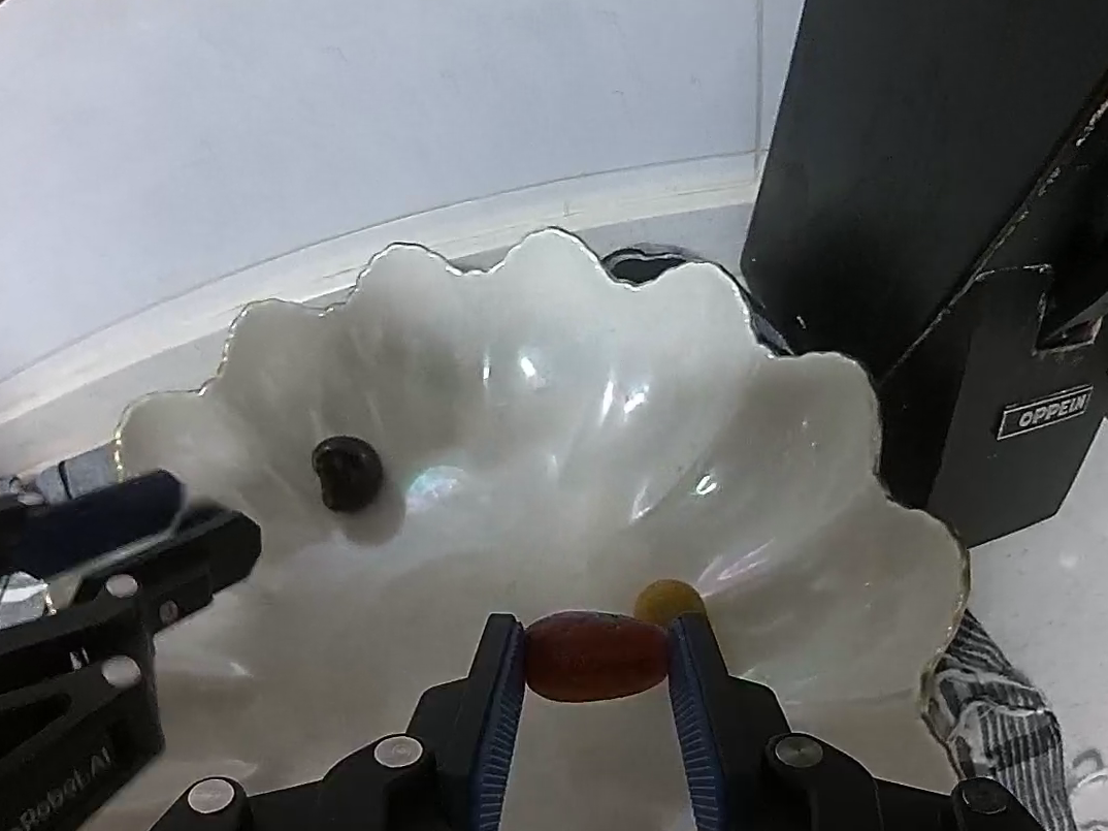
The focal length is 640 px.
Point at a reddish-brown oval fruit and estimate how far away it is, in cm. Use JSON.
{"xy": [595, 659], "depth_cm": 11.9}
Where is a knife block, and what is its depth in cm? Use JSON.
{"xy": [959, 184], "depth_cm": 11.6}
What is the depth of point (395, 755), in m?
0.075
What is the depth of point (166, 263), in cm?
25.2
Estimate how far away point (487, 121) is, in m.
0.245
